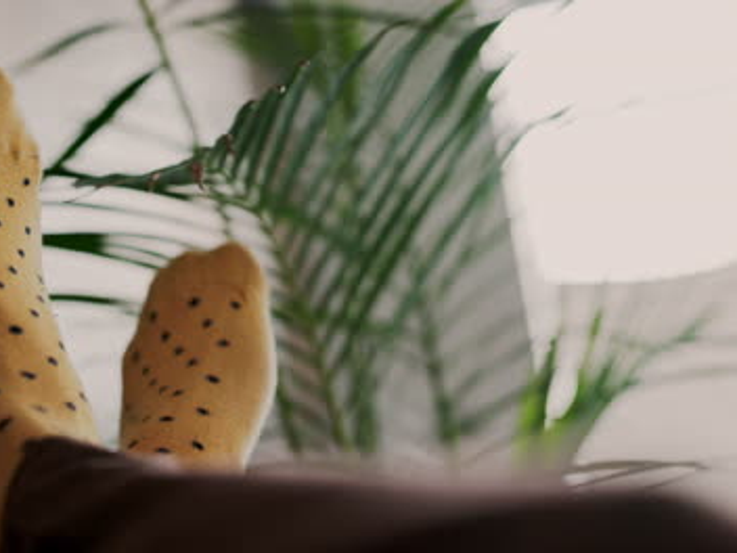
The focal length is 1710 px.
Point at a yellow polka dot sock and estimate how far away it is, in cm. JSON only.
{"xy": [199, 363], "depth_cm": 107.9}
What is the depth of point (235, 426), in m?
1.027
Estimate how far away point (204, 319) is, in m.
1.109
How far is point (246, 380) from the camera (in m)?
1.065
